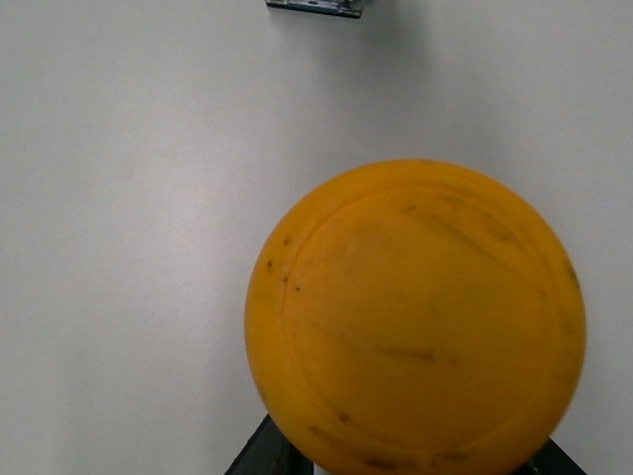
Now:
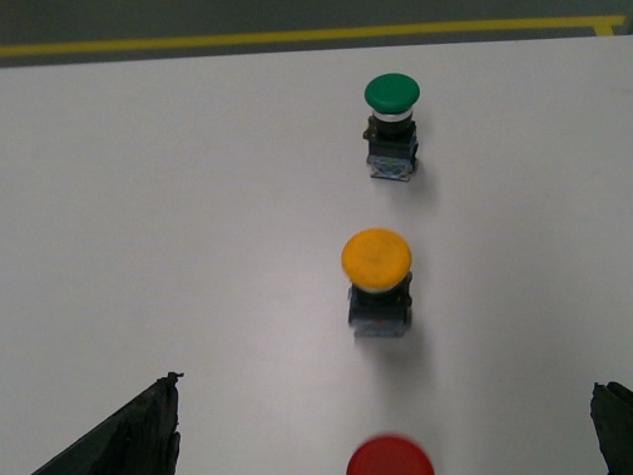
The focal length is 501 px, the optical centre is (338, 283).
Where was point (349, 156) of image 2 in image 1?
out of view
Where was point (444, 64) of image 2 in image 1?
out of view
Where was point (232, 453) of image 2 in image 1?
out of view
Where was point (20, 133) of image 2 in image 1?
out of view
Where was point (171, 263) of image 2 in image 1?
out of view
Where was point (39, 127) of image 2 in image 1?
out of view
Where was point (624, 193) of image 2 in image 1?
out of view
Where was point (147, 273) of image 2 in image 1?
out of view
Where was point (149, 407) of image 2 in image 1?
on the gripper
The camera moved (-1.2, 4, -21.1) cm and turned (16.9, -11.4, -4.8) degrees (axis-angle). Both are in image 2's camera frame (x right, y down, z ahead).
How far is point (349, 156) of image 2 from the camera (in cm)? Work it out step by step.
Match in image 1: out of view, so can't triangulate
Depth by eye: about 40.9 cm
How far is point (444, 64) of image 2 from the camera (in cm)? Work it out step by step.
Match in image 1: out of view, so can't triangulate
Depth by eye: about 46.0 cm
